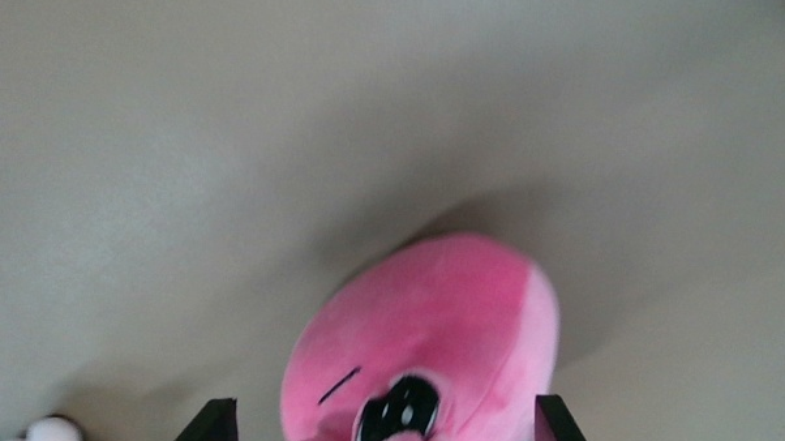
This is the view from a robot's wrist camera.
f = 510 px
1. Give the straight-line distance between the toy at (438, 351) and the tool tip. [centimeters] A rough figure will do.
8 cm from the fingertips.
